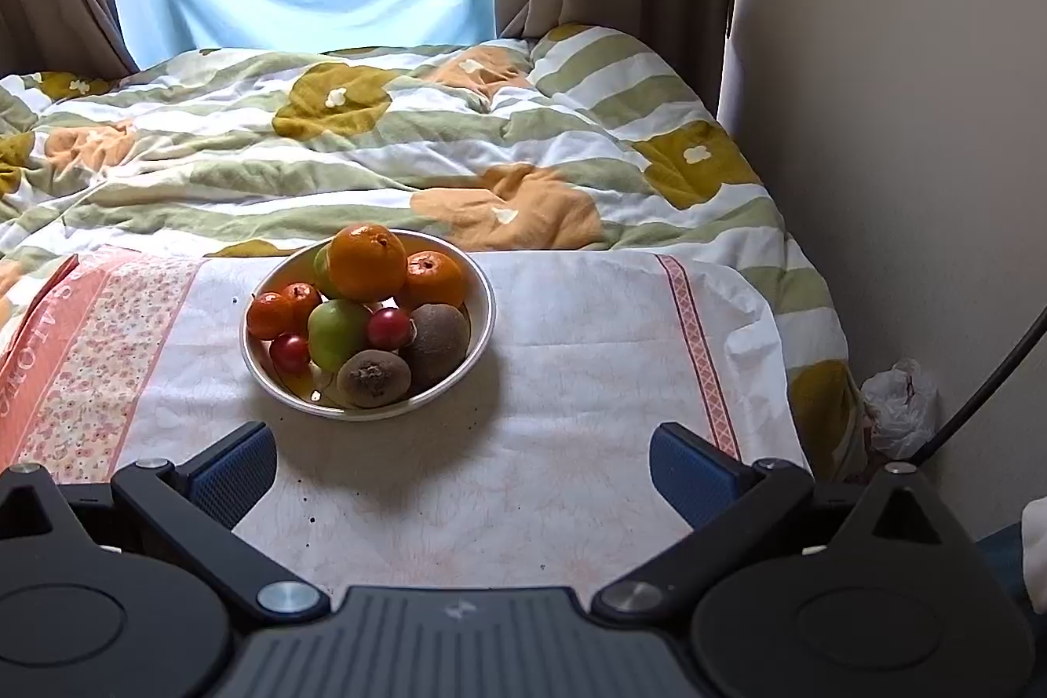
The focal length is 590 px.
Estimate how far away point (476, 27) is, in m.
1.539
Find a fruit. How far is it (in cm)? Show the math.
Position in the image: (358, 314)
Edges: (307, 336), (366, 336)
Span in pixels = 366 - 307 = 59 px
Actual span ≈ 4.4 cm
Depth = focal length × actual span / span in pixels = 590 × 4.4 / 59 = 44.0 cm
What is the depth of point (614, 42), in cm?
113.3
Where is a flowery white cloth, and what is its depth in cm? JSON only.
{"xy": [576, 354], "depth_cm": 44.9}
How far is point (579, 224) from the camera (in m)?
0.834
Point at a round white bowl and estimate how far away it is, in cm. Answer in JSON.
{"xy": [479, 308], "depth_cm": 45.4}
